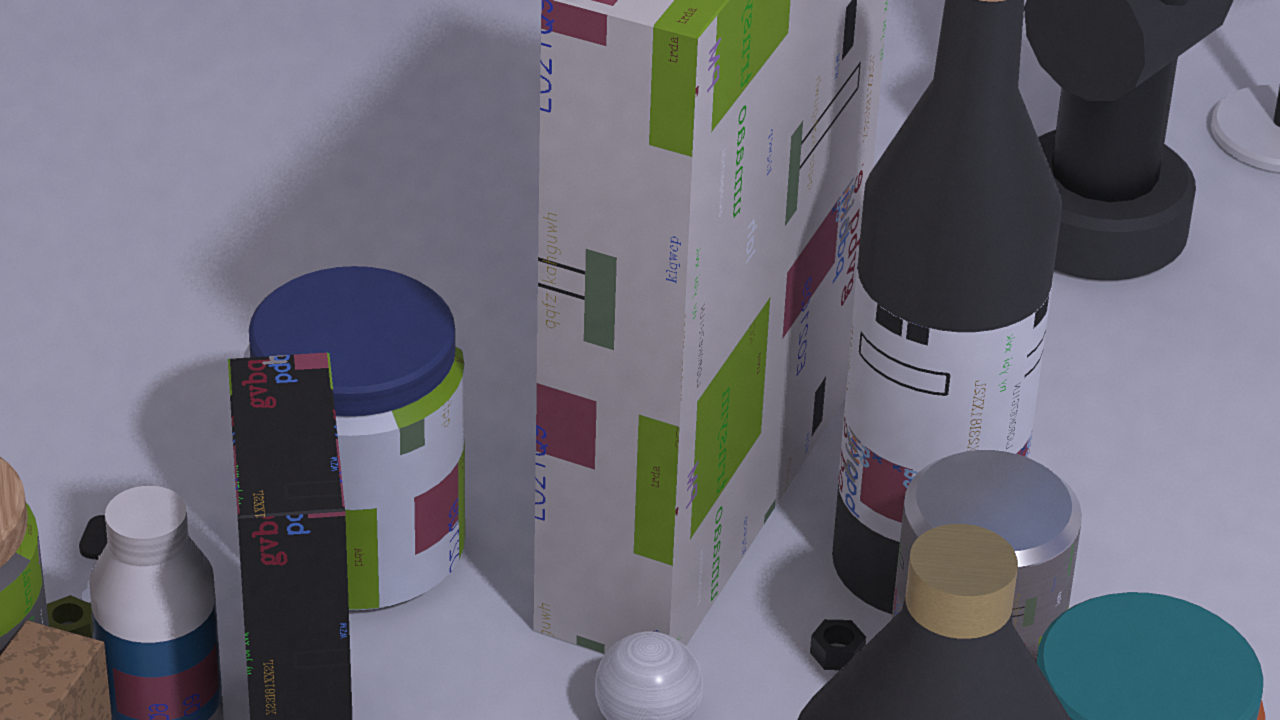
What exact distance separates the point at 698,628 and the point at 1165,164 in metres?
0.365

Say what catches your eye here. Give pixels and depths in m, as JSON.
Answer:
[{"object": "bottle", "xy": [156, 611], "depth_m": 1.222}, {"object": "ball", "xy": [648, 679], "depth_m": 1.261}]

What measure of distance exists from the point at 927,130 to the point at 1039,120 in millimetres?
419

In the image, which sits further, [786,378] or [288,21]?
[288,21]

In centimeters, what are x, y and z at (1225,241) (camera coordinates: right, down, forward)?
(27.8, -5.6, 155.8)

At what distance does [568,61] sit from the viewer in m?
1.157

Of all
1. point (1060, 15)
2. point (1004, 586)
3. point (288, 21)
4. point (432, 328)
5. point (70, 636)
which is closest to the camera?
point (1004, 586)

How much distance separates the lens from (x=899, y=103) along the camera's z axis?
1.642 meters

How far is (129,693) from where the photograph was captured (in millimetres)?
1247

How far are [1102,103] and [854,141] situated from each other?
0.609ft

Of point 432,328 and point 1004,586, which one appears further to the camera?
point 432,328

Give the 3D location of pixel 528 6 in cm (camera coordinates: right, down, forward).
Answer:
(-5.8, -18.3, 170.2)

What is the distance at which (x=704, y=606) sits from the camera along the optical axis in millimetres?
1338

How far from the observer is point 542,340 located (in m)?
1.239

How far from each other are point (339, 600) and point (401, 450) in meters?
0.126

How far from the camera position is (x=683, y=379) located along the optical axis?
4.012 ft

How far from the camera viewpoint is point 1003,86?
1.213m

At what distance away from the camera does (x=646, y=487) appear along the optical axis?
1.260 metres
